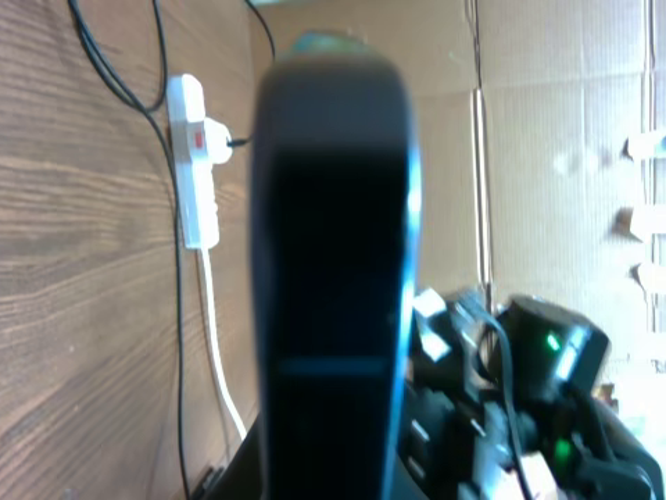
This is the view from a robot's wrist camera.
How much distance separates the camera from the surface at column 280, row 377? ~0.054 m
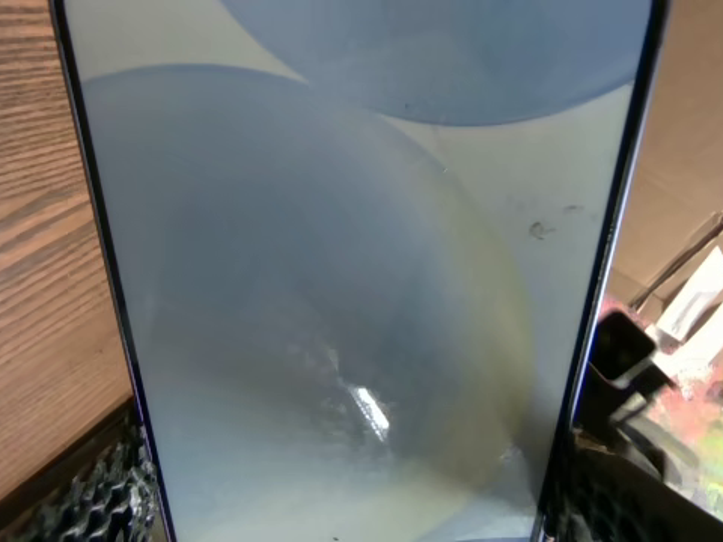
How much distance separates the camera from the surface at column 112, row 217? ~0.071 m
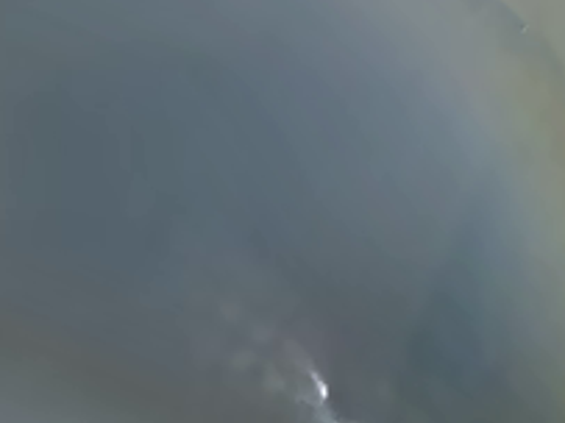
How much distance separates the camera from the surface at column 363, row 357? ~0.080 m
